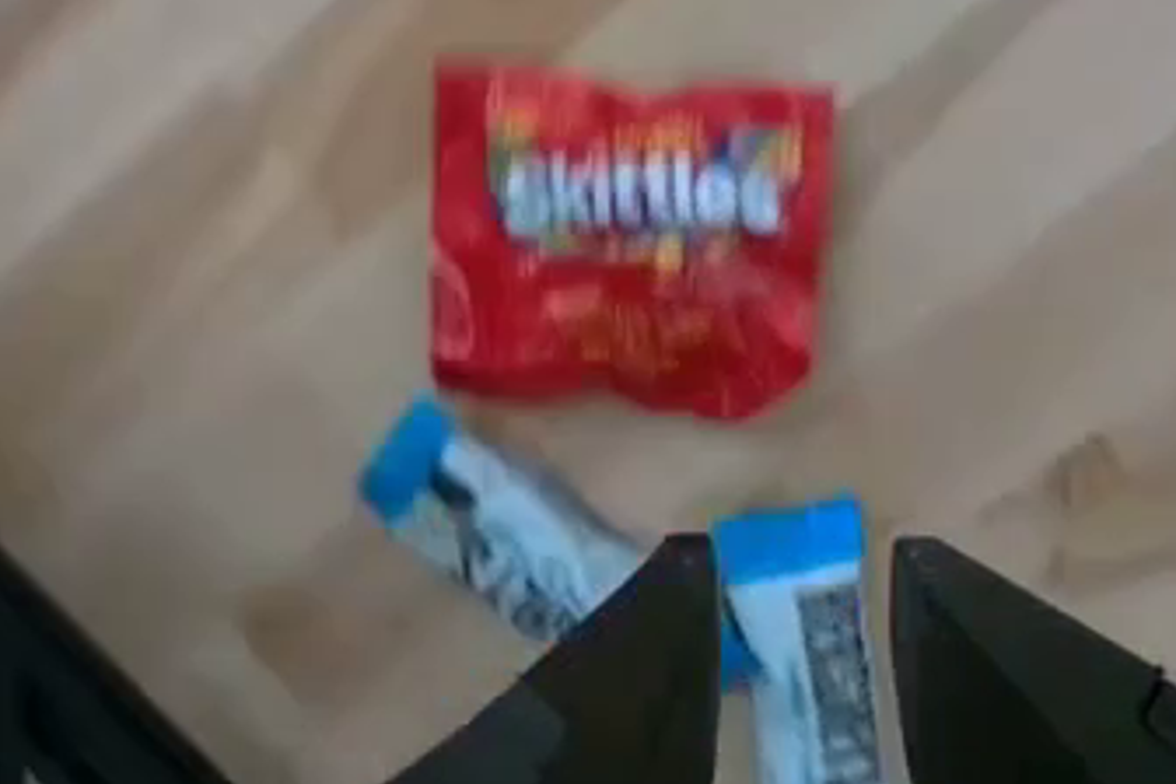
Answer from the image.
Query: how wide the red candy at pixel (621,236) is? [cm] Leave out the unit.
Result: 8.2
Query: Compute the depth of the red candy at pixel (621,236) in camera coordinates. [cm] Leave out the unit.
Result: 23.1
